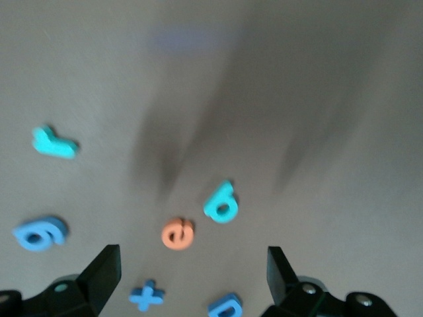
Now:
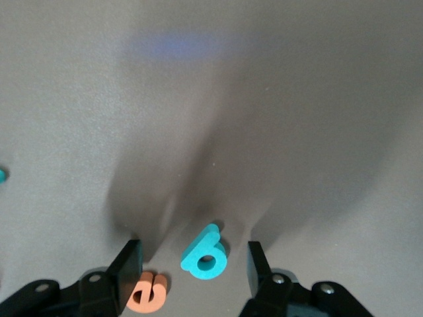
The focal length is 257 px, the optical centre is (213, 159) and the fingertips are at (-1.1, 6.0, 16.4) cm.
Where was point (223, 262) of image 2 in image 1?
[235, 208]
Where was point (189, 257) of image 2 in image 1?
[209, 205]
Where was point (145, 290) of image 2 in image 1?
[177, 231]
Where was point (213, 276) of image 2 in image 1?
[228, 219]
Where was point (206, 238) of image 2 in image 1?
[222, 190]
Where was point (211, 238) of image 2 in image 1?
[226, 190]
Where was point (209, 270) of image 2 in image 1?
[225, 215]
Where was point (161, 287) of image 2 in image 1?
[189, 229]
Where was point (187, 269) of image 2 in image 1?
[208, 214]
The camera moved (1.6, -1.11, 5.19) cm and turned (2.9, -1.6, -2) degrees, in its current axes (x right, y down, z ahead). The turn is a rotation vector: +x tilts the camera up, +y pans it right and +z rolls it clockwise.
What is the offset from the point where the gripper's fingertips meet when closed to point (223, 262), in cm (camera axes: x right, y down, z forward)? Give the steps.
In image 1: (235, 208)
Lens distortion: small
With the camera's turn undone = (235, 208) rotated by (-2.9, 1.6, 2) degrees = (241, 223)
Parallax in y = 223 - 262 = -39 px
Pixels from centre = 223 - 159 = 64 px
Depth = (focal length * move down - pixels from centre * move ahead) / parallax = (257 * (-1.11) - 64 * 5.19) / (-39) = (-285.27 - 332.16) / (-39) = -617.43 / (-39) = 15.8 cm
Right of the camera = (x - centre x) * depth / focal length = (223 - 213) * 15.8 / 257 = 0.6 cm
Down from the camera = (y - centre y) * depth / focal length = (262 - 159) * 15.8 / 257 = 6.3 cm
From the fingertips = (right, down, depth) - fingertips = (0.6, 6.3, 15.8) - (-1.1, 6.0, 16.4) = (1.7, 0.3, -0.6) cm
Is that point where the fingertips would close? yes
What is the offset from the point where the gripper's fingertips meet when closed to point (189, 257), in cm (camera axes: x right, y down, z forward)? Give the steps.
In image 1: (209, 205)
Lens distortion: small
With the camera's turn undone = (209, 205) rotated by (-2.9, 1.6, 2) degrees = (214, 219)
Parallax in y = 219 - 257 = -38 px
Pixels from centre = 219 - 159 = 60 px
Depth = (focal length * move down - pixels from centre * move ahead) / parallax = (257 * (-1.11) - 60 * 5.19) / (-38) = (-285.27 - 311.4) / (-38) = -596.67 / (-38) = 15.7 cm
Right of the camera = (x - centre x) * depth / focal length = (189 - 213) * 15.7 / 257 = -1.5 cm
Down from the camera = (y - centre y) * depth / focal length = (257 - 159) * 15.7 / 257 = 6.0 cm
From the fingertips = (right, down, depth) - fingertips = (-1.5, 6.0, 15.7) - (-1.1, 6.0, 16.4) = (-0.4, 0.0, -0.7) cm
Is that point where the fingertips would close? yes
